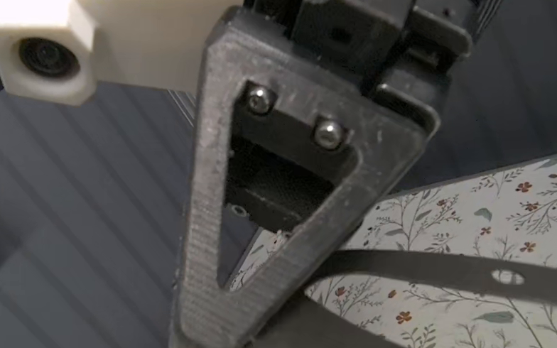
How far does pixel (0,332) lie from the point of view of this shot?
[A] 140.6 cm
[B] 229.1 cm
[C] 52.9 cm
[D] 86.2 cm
C

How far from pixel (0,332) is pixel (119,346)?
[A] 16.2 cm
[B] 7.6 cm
A

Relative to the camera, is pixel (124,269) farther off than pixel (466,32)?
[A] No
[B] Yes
B

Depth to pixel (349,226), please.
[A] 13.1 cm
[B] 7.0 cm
A

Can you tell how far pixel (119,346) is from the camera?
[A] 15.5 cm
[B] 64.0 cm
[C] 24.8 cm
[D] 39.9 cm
B

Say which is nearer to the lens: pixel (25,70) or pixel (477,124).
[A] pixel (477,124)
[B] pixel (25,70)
B

